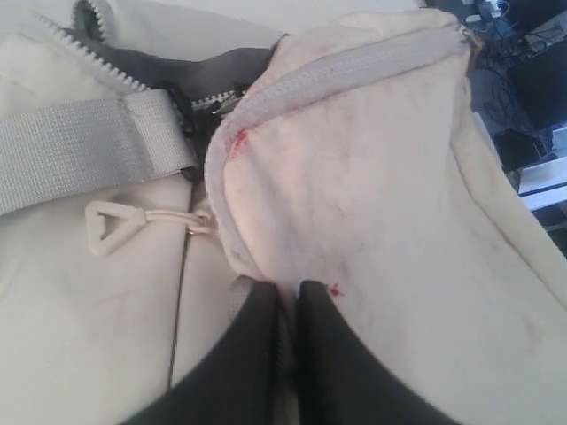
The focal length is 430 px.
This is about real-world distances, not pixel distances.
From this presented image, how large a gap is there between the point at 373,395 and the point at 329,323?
24 millimetres

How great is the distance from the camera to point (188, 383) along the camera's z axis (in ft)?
0.229

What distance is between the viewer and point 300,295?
0.108 metres

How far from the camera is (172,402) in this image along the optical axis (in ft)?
0.210

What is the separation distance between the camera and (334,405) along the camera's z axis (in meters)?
0.065

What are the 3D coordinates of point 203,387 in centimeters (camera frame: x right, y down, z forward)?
(-1.2, 3.0, 6.9)

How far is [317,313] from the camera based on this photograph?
0.095 meters

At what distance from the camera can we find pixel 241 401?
6.5 centimetres

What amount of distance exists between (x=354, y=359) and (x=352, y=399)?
0.50 inches

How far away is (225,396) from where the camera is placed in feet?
0.218

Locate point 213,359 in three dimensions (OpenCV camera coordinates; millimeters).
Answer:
(-12, 30, 78)

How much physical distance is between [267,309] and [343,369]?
1.03 inches

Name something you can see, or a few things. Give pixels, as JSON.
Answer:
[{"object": "webbing strap", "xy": [80, 147]}, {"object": "bag", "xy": [354, 194]}]

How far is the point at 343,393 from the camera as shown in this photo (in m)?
0.068
